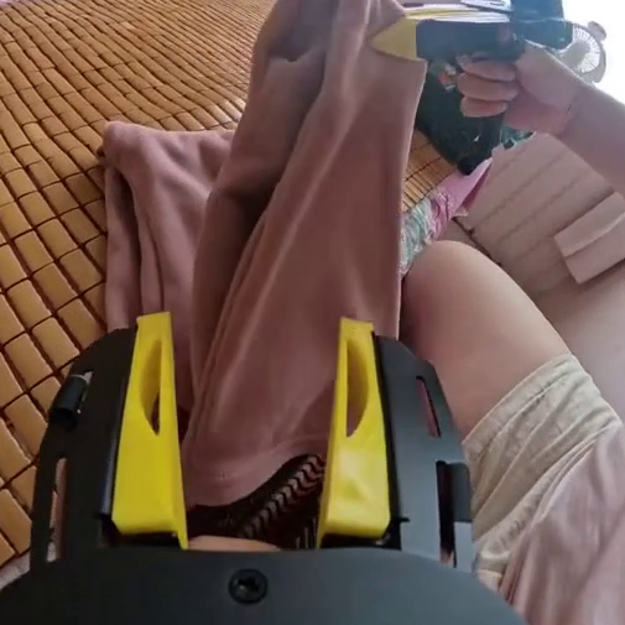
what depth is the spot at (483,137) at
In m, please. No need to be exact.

0.65 meters

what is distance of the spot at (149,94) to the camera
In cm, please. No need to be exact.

38 centimeters

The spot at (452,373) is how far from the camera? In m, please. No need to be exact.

0.35 meters

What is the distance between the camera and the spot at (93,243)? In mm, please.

249 millimeters

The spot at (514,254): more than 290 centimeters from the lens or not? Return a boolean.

false

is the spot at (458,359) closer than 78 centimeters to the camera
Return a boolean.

true

